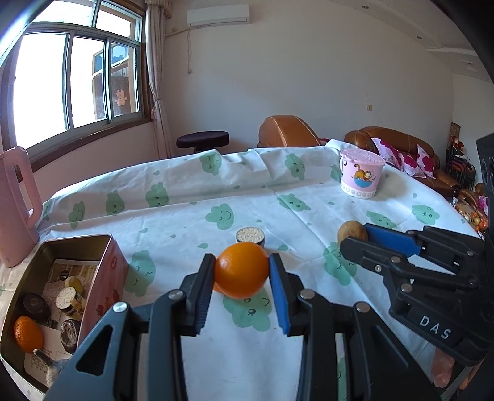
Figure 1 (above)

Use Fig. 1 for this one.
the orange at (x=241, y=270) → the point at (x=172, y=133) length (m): 2.57
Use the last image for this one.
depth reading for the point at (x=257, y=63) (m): 1.80
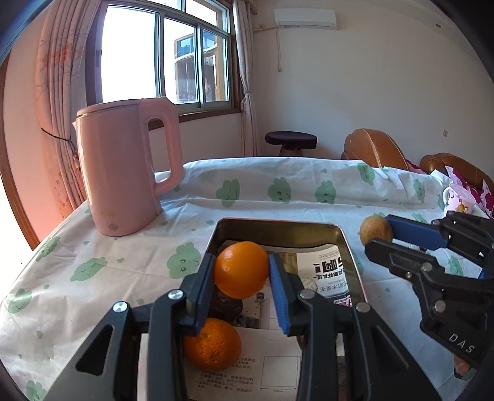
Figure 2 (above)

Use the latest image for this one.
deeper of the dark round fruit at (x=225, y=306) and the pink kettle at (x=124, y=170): pink kettle
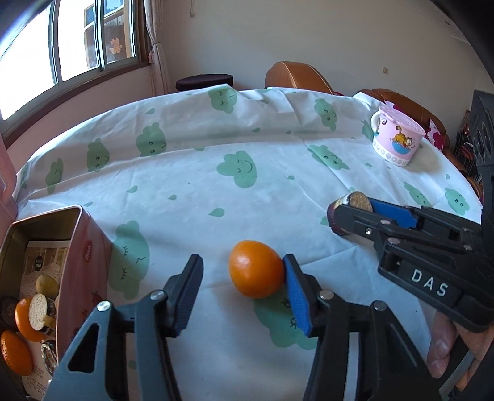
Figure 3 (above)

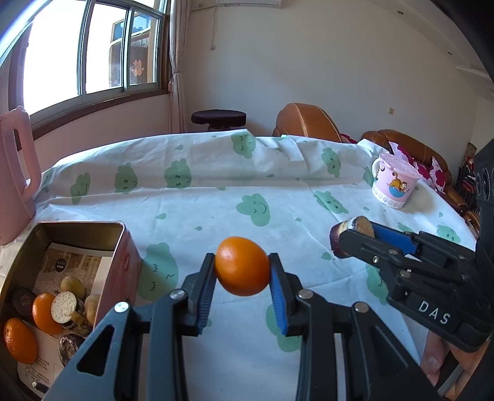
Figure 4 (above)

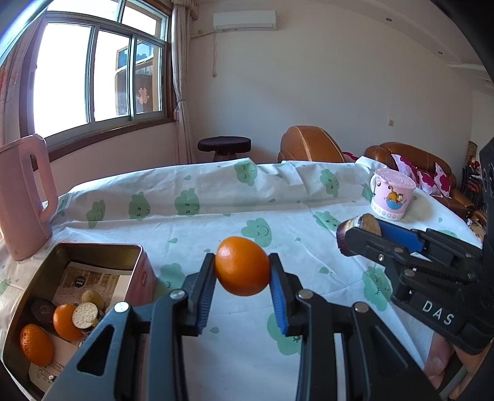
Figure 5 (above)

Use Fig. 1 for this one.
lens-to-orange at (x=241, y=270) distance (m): 0.11
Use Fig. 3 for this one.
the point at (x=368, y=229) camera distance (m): 0.10
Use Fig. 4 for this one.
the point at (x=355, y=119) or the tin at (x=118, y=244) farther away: point at (x=355, y=119)
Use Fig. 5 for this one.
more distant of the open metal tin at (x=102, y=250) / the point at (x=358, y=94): point at (x=358, y=94)
